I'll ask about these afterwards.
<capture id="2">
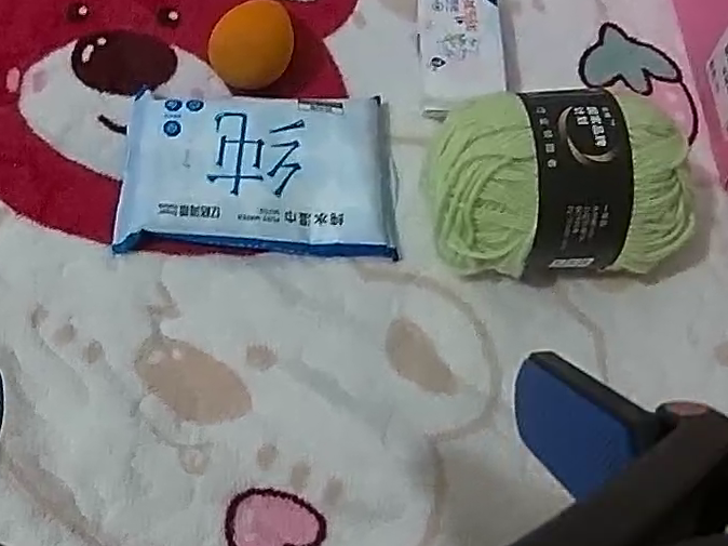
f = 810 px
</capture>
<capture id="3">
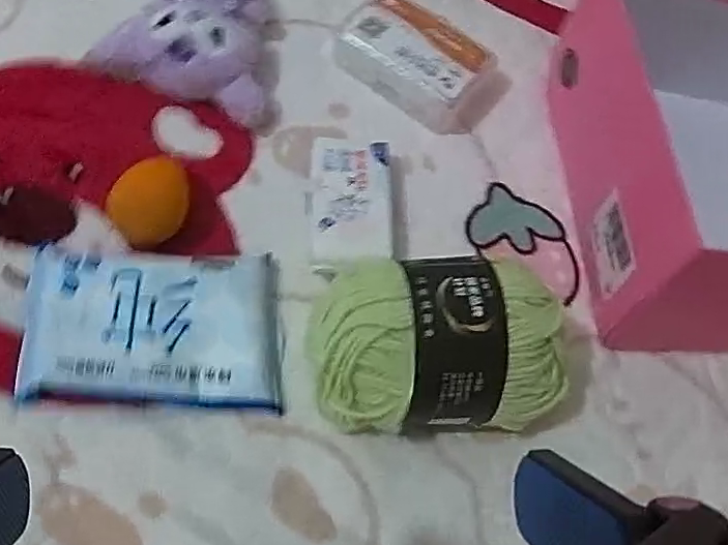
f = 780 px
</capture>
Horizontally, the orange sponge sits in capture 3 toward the left.
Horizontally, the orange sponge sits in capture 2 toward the left.
